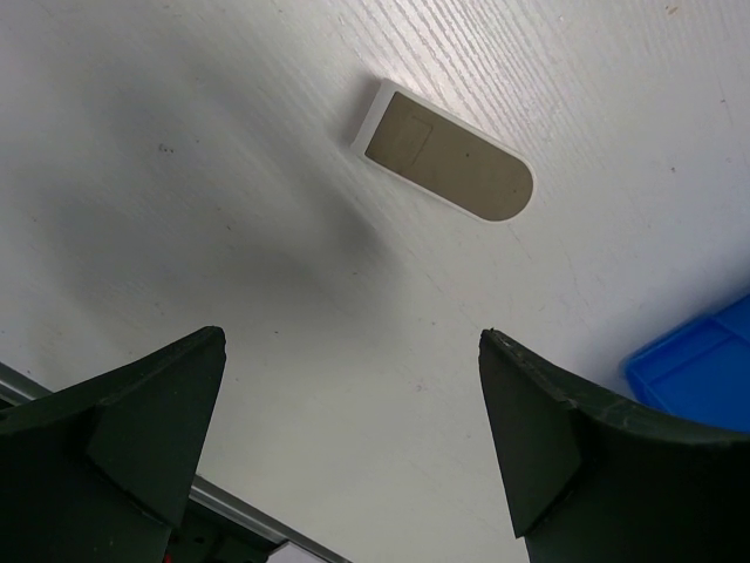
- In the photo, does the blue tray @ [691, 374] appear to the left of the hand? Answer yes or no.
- no
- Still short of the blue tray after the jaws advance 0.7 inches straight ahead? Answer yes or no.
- yes
